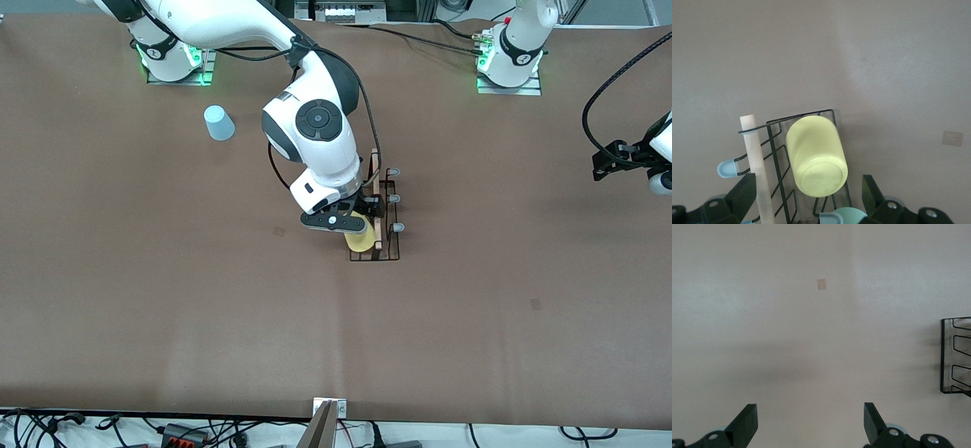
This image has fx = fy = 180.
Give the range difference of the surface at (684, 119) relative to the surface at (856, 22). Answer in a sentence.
Taking the surface at (856, 22) as the reference, the surface at (684, 119) is farther away by 7.3 cm.
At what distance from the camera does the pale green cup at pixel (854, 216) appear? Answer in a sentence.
The depth at the pale green cup at pixel (854, 216) is 24.0 cm.
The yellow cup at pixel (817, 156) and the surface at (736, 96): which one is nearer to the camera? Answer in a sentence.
Out of the yellow cup at pixel (817, 156) and the surface at (736, 96), closest to the camera is the yellow cup at pixel (817, 156).
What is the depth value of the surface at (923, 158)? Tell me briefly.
The surface at (923, 158) sits 30.8 cm from the camera.
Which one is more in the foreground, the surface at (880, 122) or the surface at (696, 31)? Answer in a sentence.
Of the surface at (880, 122) and the surface at (696, 31), the camera is closer to the surface at (880, 122).
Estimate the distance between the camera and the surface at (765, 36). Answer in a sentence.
From the lens, the surface at (765, 36) is about 34.3 cm away.
